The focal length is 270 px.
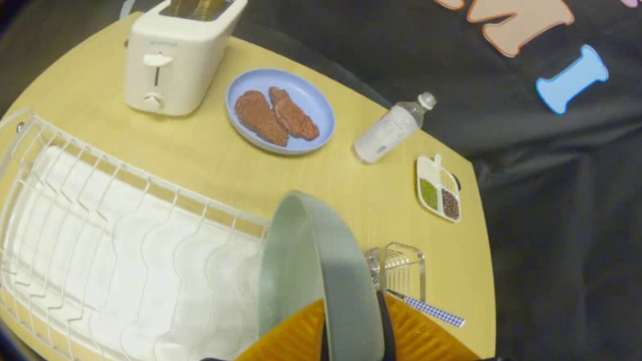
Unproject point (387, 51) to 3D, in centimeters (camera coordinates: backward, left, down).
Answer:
(-61.7, -16.1, -39.3)

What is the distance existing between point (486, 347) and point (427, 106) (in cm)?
63.2

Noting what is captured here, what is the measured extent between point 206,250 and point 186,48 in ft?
0.94

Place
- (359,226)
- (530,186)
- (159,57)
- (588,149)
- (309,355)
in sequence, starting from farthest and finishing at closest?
1. (530,186)
2. (588,149)
3. (359,226)
4. (159,57)
5. (309,355)

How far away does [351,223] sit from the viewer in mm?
439

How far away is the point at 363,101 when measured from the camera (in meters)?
0.63

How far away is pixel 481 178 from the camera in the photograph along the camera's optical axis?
0.87 metres

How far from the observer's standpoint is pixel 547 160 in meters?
0.72

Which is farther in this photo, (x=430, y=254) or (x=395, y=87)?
(x=395, y=87)

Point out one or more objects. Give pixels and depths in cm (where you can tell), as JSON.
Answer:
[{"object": "small wire basket", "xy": [400, 267]}, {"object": "small divided dish", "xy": [438, 189], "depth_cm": 57.3}, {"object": "white toaster", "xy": [178, 55], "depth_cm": 26.3}, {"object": "wooden table", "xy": [370, 197], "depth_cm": 48.6}, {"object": "spoon handle", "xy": [431, 309]}, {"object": "white wire dish rack", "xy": [100, 242]}]

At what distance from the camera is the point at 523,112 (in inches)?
24.55

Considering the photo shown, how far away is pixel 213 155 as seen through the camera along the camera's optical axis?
0.38m

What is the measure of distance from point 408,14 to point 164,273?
0.74 meters

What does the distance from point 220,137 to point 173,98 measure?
10.8cm

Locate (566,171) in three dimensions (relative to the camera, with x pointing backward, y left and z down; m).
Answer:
(-0.715, -0.937, -0.061)

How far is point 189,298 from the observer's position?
0.26 metres

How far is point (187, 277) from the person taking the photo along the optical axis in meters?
0.27

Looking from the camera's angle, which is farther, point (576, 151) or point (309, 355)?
point (576, 151)
